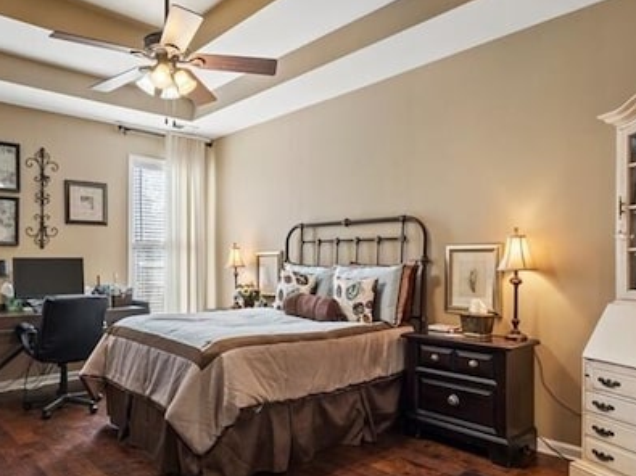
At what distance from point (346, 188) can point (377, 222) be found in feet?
1.57

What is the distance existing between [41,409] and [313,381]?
94.3 inches

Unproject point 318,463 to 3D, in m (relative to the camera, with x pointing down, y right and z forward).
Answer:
(1.37, -0.01, 2.99)

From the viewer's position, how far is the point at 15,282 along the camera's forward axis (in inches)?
168

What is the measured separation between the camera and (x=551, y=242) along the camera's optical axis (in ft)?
11.2

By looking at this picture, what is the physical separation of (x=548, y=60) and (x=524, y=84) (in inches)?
7.3

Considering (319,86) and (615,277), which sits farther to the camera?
(319,86)

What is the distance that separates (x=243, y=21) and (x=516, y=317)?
9.06ft

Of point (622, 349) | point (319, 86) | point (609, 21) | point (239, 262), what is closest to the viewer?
point (622, 349)

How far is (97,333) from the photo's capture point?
384 centimetres

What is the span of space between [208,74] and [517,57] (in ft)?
8.56

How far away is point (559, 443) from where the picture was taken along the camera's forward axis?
3.30 meters

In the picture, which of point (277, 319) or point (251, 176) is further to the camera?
point (251, 176)

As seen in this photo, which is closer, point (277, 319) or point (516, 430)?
point (516, 430)

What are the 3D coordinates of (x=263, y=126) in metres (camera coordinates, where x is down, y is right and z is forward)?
(-1.21, -0.62, 5.50)

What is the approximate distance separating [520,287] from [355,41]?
2.10 m

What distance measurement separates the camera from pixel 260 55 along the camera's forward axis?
4219 millimetres

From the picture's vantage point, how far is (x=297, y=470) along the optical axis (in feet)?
9.43

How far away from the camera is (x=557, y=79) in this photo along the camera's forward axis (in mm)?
3435

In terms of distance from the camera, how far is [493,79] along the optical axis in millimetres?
3733

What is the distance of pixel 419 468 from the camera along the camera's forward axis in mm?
2998

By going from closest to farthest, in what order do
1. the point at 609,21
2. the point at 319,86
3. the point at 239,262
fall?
1. the point at 609,21
2. the point at 319,86
3. the point at 239,262

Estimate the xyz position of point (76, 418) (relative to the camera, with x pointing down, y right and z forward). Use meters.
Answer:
(1.39, -1.86, 3.57)
